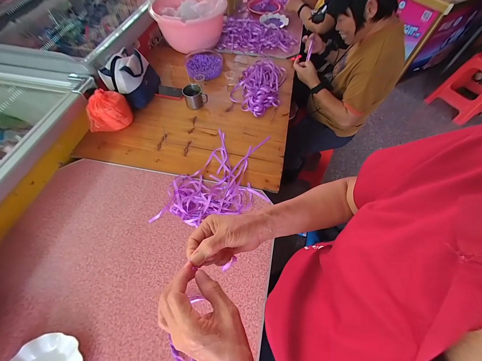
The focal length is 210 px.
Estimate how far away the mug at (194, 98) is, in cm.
95.9
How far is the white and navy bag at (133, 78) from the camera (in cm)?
96.1
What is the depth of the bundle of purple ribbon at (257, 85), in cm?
102.8
